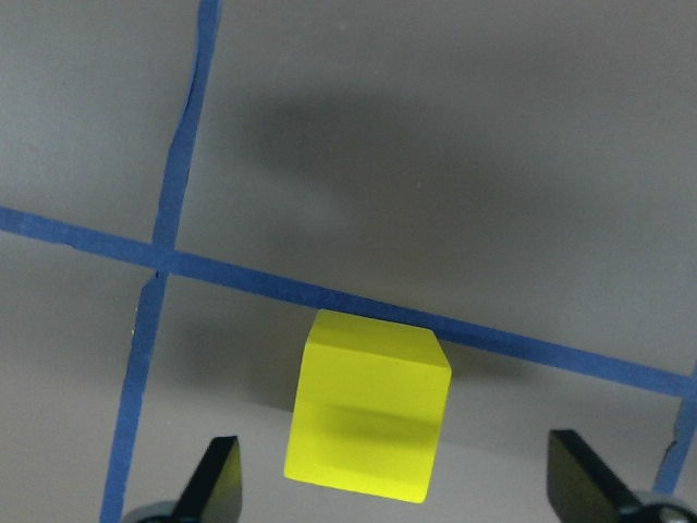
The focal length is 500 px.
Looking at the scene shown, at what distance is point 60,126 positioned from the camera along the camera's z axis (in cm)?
20.7

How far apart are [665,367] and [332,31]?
196mm

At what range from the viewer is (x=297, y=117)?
204 millimetres

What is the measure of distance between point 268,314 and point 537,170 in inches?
4.95

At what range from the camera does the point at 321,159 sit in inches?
8.11

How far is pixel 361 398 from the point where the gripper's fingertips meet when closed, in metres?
0.017

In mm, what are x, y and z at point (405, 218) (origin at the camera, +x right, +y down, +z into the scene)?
(22, -19, 208)

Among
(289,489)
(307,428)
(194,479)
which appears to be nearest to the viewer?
(194,479)

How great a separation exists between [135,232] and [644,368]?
0.221 m

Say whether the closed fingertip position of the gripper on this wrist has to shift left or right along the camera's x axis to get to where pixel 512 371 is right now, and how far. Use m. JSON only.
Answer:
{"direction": "right", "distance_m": 0.056}

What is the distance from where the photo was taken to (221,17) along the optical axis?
0.200 meters

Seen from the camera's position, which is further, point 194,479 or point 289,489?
point 289,489

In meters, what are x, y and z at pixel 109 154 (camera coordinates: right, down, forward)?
(-0.100, -0.045, 0.208)

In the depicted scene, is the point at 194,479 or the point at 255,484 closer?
the point at 194,479

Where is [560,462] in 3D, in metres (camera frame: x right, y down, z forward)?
(0.056, 0.054, 0.136)

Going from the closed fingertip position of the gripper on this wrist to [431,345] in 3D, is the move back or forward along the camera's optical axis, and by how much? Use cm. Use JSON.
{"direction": "forward", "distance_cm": 2.7}

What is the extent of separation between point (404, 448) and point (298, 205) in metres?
0.102

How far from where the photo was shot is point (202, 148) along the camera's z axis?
207 mm

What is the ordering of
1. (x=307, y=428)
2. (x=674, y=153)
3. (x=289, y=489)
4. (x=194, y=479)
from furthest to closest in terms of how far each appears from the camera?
(x=289, y=489), (x=674, y=153), (x=307, y=428), (x=194, y=479)

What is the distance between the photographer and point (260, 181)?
208 millimetres

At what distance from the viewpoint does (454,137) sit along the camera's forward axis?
0.203 meters

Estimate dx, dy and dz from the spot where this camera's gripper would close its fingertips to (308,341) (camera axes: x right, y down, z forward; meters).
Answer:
(-0.026, -0.032, 0.006)

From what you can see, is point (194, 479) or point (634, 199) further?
point (634, 199)

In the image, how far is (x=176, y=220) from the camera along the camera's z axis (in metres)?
0.211

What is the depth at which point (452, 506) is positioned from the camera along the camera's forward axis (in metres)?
0.223

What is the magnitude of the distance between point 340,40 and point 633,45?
11.5 centimetres

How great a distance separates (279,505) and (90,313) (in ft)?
0.386
